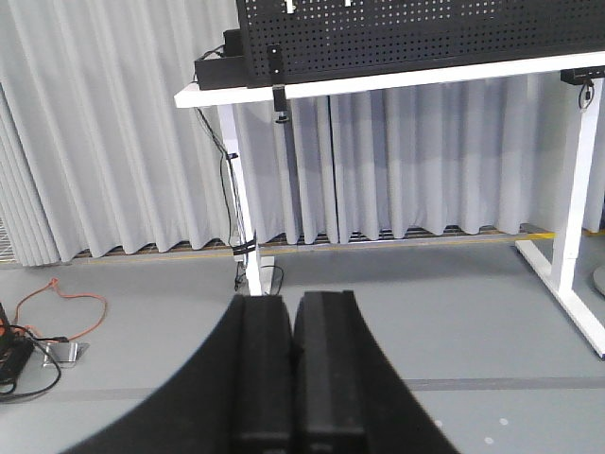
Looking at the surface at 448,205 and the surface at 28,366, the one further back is the surface at 448,205.
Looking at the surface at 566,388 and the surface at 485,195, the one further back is the surface at 485,195.
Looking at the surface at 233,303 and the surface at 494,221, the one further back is the surface at 494,221.
